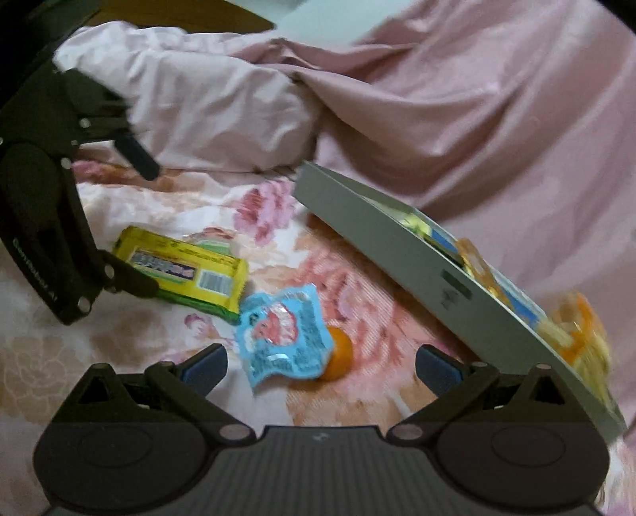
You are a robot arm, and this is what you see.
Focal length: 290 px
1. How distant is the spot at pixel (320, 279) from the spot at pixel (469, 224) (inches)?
Somewhere around 13.9 inches.
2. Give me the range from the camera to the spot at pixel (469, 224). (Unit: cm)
47.8 centimetres from the camera.
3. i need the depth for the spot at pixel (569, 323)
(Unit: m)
Close to 0.150 metres.
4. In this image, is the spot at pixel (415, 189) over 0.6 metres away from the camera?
No
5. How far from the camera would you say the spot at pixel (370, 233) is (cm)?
It's about 21.5 centimetres away.
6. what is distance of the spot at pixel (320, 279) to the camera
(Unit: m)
Estimated at 0.266 metres.
